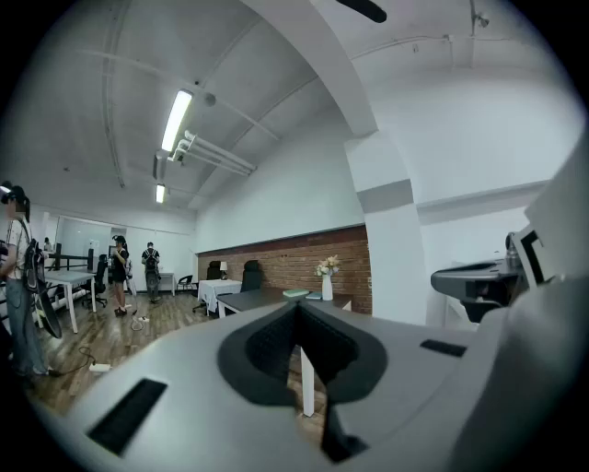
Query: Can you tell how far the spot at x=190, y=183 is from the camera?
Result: 10.2 feet
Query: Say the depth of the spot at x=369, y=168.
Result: 3.1 feet
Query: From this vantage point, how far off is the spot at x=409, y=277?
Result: 2.7 feet
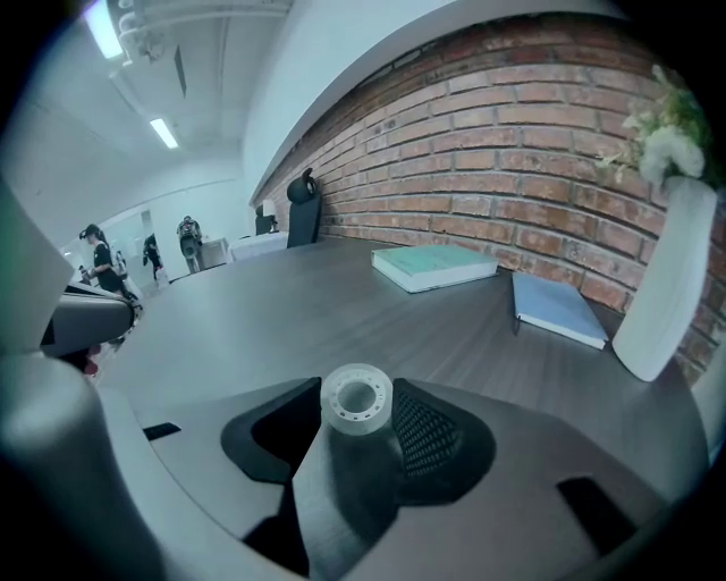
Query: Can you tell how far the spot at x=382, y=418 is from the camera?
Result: 0.3 feet
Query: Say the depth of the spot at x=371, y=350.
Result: 0.5 feet
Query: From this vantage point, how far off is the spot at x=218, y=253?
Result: 10.7 feet
